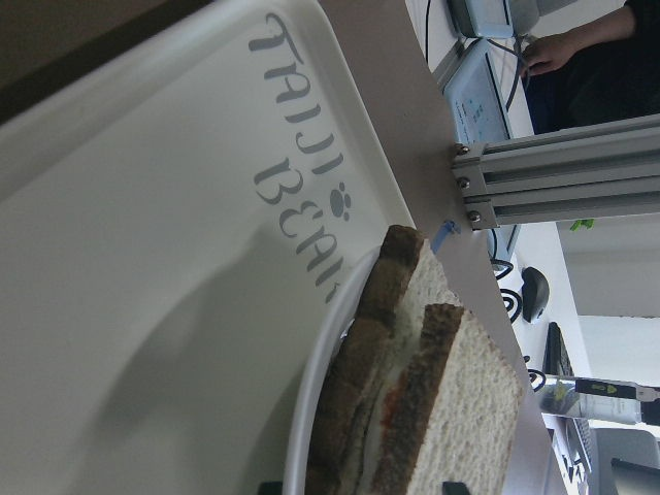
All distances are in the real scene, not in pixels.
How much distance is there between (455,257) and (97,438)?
28.4cm

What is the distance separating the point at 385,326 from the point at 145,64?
118 millimetres

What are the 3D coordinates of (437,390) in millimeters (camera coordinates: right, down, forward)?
(34, 45, 153)

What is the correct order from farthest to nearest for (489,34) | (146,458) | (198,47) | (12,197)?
1. (489,34)
2. (198,47)
3. (146,458)
4. (12,197)

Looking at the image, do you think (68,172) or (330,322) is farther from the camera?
(330,322)

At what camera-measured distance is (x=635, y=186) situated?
0.320 meters

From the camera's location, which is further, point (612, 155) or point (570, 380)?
point (570, 380)

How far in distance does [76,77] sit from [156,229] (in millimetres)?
51

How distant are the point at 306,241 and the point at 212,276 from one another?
5.7cm

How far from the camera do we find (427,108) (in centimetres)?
33.8

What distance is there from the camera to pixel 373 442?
15.0 cm

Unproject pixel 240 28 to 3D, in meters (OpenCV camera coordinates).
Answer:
(-0.036, -0.090, 0.194)

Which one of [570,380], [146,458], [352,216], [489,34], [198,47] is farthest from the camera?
[570,380]

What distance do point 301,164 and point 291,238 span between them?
3.6 cm

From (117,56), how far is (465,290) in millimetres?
304

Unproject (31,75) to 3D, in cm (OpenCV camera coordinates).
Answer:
(-8.2, -4.8, 13.0)

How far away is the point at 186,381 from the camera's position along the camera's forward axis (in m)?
0.167

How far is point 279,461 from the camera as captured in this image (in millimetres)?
202

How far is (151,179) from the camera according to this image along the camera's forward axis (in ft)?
0.522

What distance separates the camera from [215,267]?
0.179 meters

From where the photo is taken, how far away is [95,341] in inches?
5.58

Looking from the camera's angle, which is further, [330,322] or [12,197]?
[330,322]

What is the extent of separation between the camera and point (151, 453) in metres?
0.154
